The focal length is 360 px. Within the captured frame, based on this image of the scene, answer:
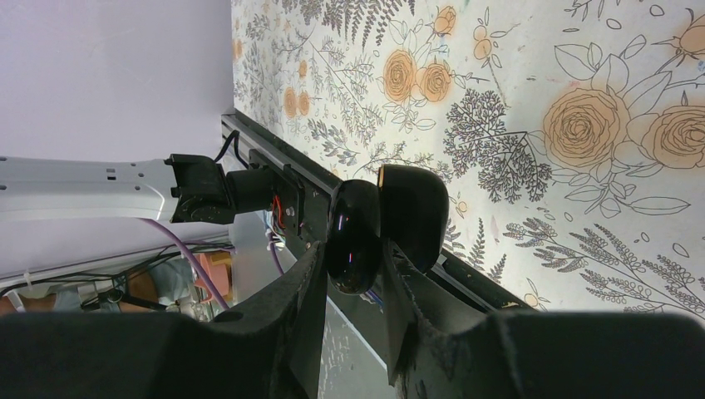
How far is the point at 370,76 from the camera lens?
0.316 m

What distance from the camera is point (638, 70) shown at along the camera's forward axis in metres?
0.156

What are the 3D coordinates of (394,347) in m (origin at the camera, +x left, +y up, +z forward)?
(-0.010, -0.038, 0.096)

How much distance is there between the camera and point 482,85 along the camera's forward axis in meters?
0.223

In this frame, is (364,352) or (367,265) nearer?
(367,265)

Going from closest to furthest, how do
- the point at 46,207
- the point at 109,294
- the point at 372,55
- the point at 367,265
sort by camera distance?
1. the point at 367,265
2. the point at 372,55
3. the point at 46,207
4. the point at 109,294

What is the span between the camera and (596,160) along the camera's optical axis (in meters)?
0.175

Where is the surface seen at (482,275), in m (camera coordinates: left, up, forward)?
(-0.089, -0.051, 0.252)

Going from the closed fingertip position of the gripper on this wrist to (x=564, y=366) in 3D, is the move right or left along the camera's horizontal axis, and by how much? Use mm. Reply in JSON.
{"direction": "right", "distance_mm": 19}

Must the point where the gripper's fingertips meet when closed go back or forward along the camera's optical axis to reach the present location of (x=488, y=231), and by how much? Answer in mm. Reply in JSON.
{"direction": "forward", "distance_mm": 86}

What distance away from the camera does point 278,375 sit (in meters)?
0.058

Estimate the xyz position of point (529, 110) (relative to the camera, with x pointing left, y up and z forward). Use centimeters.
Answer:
(-9.7, 5.2, 20.1)

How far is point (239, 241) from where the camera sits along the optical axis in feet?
2.606

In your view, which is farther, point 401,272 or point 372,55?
point 372,55

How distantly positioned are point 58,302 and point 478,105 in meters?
0.858

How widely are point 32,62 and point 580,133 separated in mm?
766

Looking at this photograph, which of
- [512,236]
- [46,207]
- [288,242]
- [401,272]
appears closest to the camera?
[401,272]

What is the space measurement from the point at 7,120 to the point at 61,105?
0.077 m

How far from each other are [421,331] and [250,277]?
2.460ft

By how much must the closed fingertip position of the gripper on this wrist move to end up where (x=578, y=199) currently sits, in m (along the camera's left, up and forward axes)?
(-0.116, 0.021, 0.036)

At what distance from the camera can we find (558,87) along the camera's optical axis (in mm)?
185

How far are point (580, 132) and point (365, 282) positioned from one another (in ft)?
0.440

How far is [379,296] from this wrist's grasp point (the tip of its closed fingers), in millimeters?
211

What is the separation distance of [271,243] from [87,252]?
434 mm

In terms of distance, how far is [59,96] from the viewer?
60.4cm

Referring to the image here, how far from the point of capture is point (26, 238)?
0.657 m

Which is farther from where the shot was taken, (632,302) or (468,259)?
(468,259)
